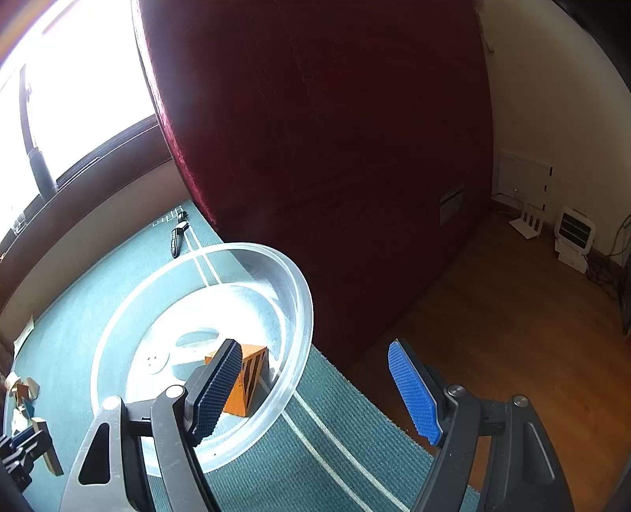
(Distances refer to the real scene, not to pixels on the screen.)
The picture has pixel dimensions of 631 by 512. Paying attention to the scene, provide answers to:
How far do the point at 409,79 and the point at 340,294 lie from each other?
2.328 ft

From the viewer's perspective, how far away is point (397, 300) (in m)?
0.902

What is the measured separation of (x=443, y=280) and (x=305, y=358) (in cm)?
111.1

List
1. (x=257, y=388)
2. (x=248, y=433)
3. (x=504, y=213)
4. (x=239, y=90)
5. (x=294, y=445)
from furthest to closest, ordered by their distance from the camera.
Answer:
(x=504, y=213) → (x=239, y=90) → (x=257, y=388) → (x=294, y=445) → (x=248, y=433)

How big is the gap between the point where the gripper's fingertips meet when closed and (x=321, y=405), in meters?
0.047

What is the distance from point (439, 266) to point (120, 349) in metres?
1.174

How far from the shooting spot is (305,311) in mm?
158

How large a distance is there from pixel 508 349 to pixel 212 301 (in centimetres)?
104.2

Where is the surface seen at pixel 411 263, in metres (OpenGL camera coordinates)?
(0.354, 0.050, -0.864)

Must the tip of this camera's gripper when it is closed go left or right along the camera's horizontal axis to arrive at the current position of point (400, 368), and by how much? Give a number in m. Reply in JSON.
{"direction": "right", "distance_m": 0.037}

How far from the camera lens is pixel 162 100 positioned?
0.882 ft

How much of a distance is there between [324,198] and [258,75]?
311 mm

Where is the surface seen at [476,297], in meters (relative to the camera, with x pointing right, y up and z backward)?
(0.729, -0.096, -0.936)

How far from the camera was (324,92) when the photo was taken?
409 millimetres

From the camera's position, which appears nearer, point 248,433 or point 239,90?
point 248,433

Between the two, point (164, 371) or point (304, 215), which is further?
point (304, 215)

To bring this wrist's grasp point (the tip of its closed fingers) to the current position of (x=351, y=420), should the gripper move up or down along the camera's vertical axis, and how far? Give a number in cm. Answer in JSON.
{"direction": "down", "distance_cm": 5.1}

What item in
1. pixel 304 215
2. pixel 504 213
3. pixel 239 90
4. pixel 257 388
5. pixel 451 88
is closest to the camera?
pixel 257 388

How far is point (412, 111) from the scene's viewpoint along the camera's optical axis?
57.9 centimetres

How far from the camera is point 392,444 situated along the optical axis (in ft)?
0.364

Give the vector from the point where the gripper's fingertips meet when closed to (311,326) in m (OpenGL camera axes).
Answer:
(-0.005, 0.006, -0.020)

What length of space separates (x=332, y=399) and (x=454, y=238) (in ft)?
3.835

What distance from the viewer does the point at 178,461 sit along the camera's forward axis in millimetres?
41

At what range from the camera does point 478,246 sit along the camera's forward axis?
3.846ft

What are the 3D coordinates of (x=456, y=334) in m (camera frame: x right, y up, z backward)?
(0.557, -0.233, -0.839)

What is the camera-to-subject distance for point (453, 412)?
62mm

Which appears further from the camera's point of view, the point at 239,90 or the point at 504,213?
the point at 504,213
